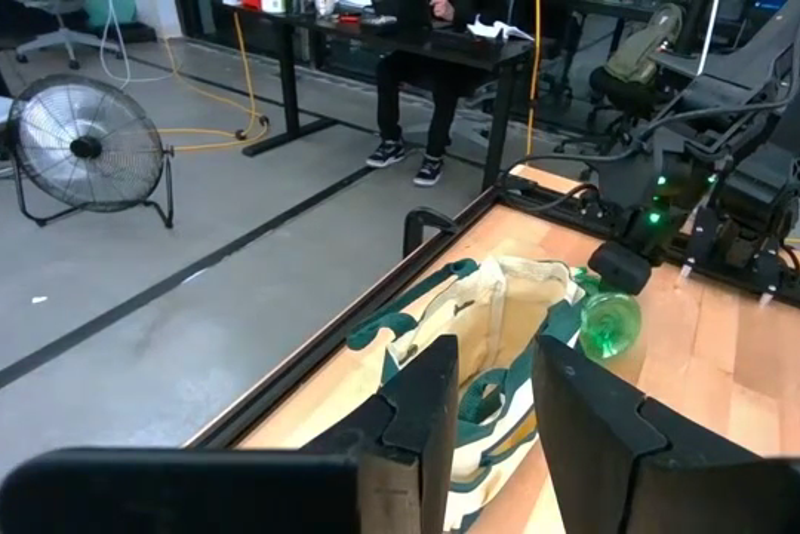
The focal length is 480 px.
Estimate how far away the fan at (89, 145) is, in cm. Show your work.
Physical size ≈ 53.1 cm
Edges: (89, 210), (91, 81)
Apparent size = sqrt((91 - 89)^2 + (210 - 81)^2) = 129 px
Distance = focal length * physical size / apparent size = 480 * 53.1 / 129 = 197.6 cm
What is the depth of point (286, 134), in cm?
312.8
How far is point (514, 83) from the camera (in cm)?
234.3
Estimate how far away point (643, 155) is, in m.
0.463
